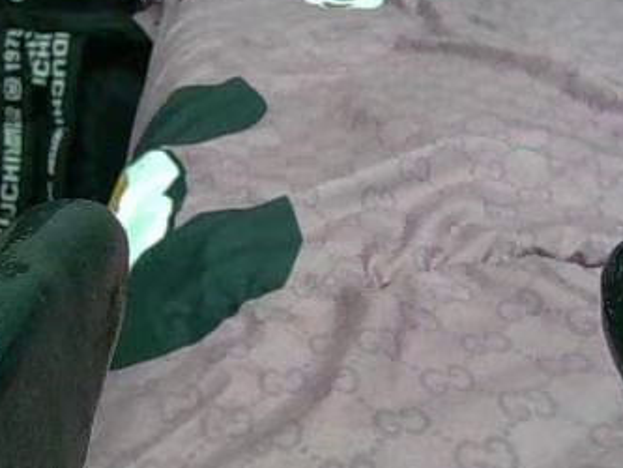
est. distance the surface at (302, 431) to the surface at (238, 334): 2.5 in.
depth of the surface at (234, 244): 13.0 in.
distance from camera to the surface at (199, 204): 14.8 in.
farther one between the surface at (246, 204) and the surface at (32, 302): The surface at (246, 204).
farther from lens, the surface at (302, 431) or the surface at (238, 334): The surface at (238, 334).
